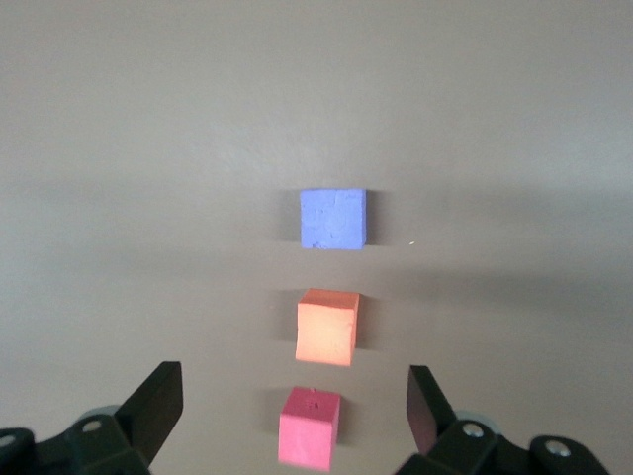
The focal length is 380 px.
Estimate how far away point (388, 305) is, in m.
0.435
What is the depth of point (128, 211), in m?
0.477
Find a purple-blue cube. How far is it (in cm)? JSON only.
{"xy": [334, 221], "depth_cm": 37.2}
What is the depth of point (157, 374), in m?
0.136
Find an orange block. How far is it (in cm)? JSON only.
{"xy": [328, 327], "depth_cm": 37.0}
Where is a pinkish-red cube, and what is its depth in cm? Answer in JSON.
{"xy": [310, 438], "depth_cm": 41.5}
